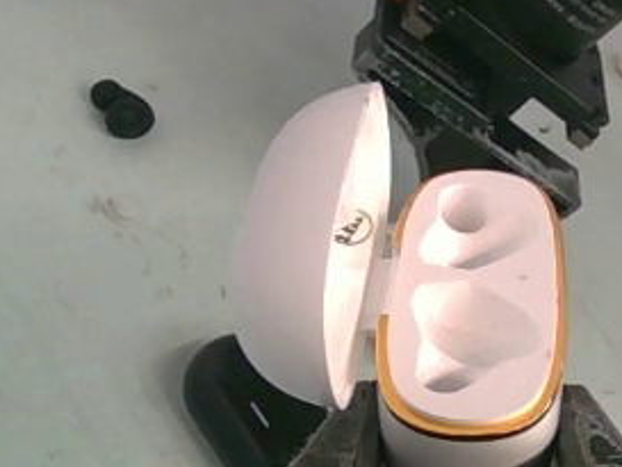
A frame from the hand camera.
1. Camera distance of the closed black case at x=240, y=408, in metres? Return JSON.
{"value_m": 0.319}
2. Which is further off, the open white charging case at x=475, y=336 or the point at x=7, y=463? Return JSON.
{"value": "point at x=7, y=463"}
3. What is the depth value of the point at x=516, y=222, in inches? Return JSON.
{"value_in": 5.2}
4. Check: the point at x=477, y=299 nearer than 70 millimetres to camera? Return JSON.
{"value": false}
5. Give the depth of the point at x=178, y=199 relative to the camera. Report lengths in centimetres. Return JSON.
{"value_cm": 39.5}
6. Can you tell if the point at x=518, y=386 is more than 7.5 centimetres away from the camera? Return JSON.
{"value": true}
